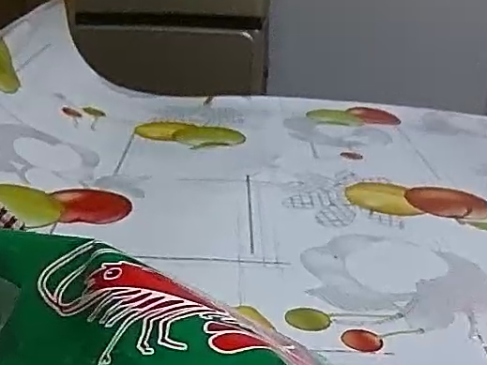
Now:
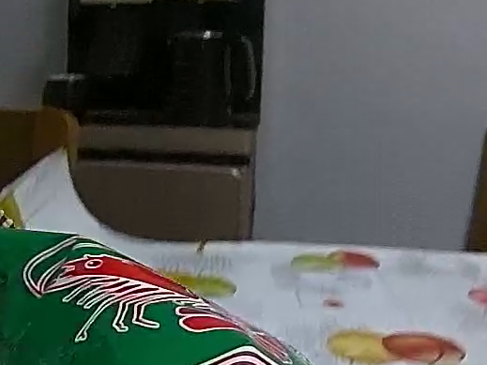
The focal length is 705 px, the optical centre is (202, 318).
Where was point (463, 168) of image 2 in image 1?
[484, 43]
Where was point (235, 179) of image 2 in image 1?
[248, 41]
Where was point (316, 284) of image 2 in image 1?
[333, 136]
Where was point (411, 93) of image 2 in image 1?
out of view
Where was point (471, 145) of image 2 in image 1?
out of view
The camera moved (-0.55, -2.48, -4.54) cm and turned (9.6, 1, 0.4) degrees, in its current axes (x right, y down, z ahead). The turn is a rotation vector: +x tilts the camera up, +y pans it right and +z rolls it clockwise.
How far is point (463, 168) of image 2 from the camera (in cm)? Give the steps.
In image 1: (484, 43)
Lens distortion: too large to triangulate
Estimated depth ≈ 148.6 cm
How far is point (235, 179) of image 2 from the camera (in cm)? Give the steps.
In image 1: (248, 41)
Lens distortion: too large to triangulate
Estimated depth ≈ 116.9 cm
